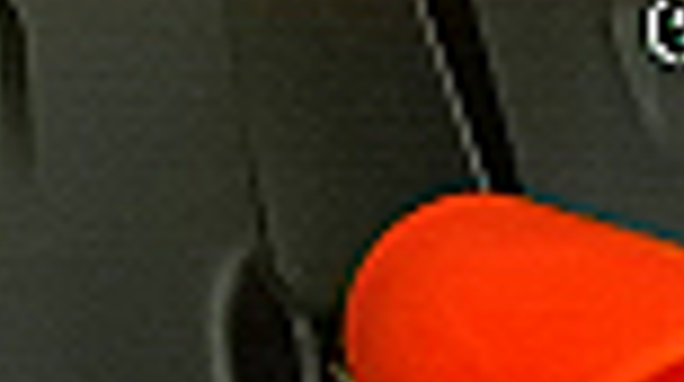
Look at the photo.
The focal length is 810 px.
### Find the depth of point column 173, row 279.
[A] 43.8cm [B] 25.1cm
A

### Tell me the distance between the camera and point column 66, row 146.
[A] 43.0cm [B] 9.4cm [C] 20.1cm [D] 4.4cm
A

### From this vantage point, how far off is point column 137, row 342?
[A] 23.1cm [B] 78.4cm [C] 42.5cm [D] 144.4cm
C

### depth of point column 22, row 315
[A] 12.6cm [B] 40.6cm [C] 22.6cm [D] 72.9cm
B

